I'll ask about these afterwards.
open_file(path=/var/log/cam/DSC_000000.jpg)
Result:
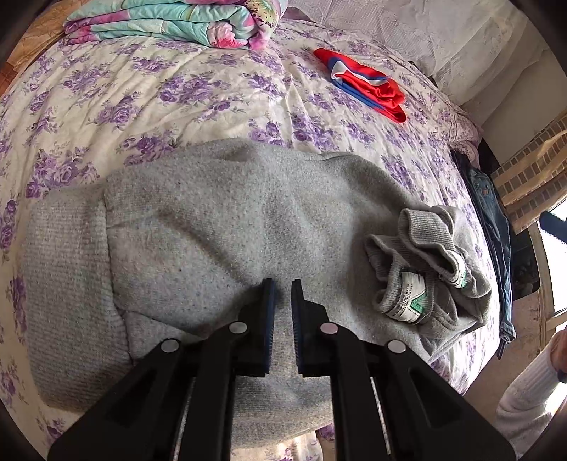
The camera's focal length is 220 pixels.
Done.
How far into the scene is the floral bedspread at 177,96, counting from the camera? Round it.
17 centimeters.
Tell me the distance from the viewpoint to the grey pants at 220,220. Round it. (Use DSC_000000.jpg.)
10 centimeters.
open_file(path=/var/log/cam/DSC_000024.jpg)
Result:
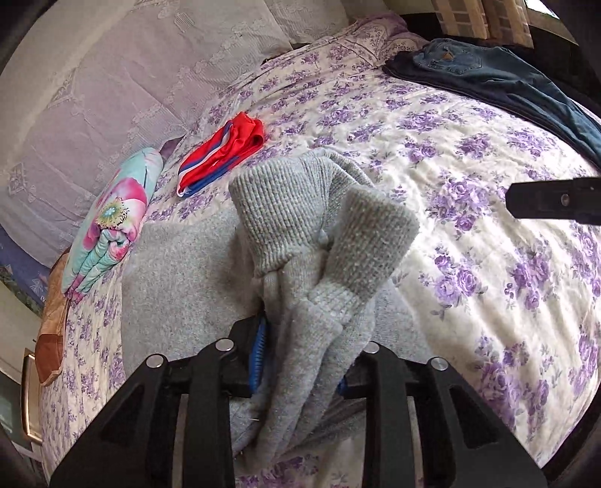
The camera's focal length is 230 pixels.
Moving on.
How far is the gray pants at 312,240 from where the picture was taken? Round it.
10 centimeters.
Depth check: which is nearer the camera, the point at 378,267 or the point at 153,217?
The point at 378,267.
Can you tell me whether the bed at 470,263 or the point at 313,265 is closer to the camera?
The point at 313,265.
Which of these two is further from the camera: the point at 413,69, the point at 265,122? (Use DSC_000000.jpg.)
The point at 413,69.
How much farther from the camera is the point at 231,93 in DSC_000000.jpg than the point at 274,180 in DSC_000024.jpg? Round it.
10 centimeters.
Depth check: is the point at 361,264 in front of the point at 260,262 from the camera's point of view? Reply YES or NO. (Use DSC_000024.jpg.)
YES.
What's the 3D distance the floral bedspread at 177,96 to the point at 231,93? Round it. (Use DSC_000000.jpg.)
6 centimeters.
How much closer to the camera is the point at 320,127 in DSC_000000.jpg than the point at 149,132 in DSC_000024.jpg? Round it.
36 centimeters.
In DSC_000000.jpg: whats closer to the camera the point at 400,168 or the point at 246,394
The point at 246,394.
